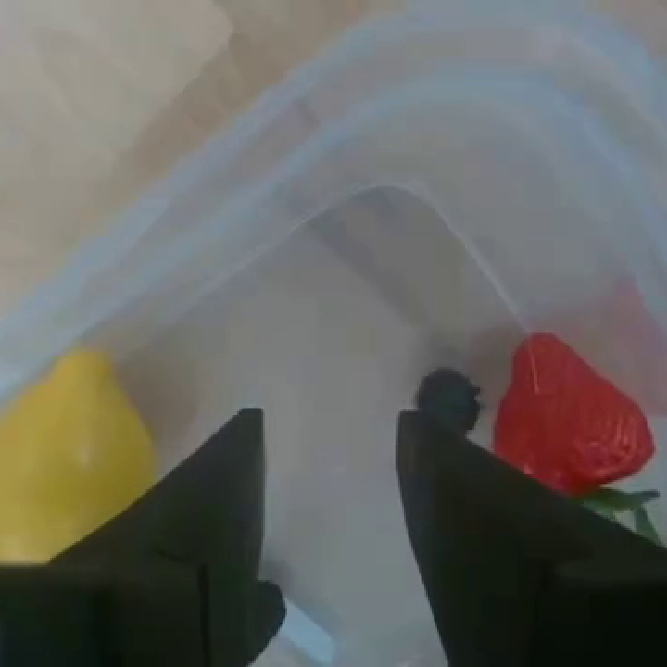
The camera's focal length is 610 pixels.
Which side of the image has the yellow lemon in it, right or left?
Left.
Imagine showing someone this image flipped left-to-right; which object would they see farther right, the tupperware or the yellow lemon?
The yellow lemon.
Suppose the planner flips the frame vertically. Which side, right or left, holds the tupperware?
Right.
